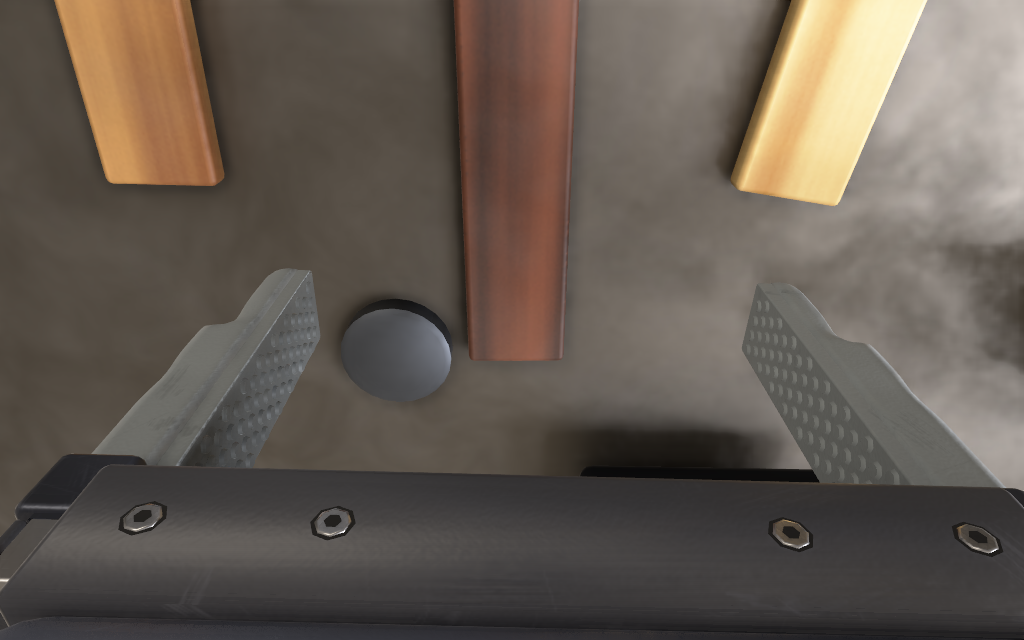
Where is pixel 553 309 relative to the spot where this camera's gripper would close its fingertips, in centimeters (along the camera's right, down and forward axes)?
(1.5, -0.3, 15.4)

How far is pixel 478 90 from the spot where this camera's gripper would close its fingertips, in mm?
141

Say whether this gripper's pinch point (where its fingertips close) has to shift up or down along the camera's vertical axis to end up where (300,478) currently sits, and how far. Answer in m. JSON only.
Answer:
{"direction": "down", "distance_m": 0.021}

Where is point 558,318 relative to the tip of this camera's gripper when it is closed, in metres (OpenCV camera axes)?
(0.018, 0.002, 0.156)

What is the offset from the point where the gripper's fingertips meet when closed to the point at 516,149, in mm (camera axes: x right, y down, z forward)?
(-3, -72, 115)

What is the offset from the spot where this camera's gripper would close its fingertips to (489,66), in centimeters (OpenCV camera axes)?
(-1.5, -10.2, 9.8)

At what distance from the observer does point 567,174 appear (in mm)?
284

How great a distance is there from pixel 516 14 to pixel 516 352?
159 mm

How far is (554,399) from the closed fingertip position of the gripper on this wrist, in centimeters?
20.4

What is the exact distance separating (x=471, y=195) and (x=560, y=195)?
41 mm

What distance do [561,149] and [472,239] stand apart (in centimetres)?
5.8

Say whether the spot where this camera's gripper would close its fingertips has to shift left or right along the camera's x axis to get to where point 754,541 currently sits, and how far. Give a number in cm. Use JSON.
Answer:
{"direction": "right", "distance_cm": 2.1}

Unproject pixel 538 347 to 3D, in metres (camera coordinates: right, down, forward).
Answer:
(0.014, 0.014, 0.329)

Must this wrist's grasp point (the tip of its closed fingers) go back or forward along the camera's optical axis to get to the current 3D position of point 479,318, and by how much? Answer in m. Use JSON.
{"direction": "forward", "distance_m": 0.156}

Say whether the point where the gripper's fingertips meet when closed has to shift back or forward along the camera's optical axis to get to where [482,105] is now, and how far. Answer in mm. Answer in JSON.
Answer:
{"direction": "forward", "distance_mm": 106}

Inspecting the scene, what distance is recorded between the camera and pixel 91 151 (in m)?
0.292

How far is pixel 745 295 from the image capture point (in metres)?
0.329

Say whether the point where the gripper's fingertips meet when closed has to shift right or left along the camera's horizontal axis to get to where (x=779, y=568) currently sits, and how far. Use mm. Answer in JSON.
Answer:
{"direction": "right", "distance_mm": 22}

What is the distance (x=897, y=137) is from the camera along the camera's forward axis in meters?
0.289

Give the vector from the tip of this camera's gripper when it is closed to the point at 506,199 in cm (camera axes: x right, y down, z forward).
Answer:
(-0.8, -5.3, 12.6)
